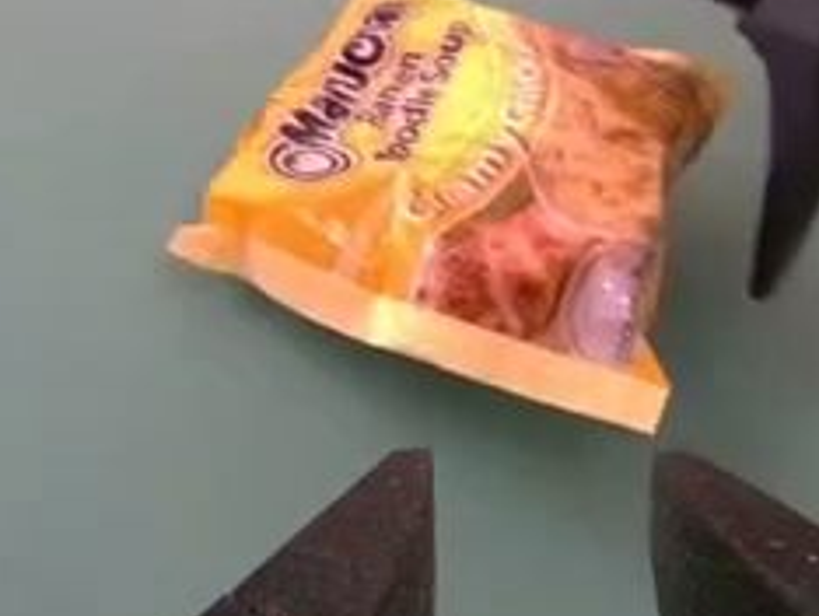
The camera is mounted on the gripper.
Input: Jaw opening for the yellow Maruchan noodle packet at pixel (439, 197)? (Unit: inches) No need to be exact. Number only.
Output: 4
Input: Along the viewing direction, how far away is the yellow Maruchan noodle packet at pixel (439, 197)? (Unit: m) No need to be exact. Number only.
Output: 0.27
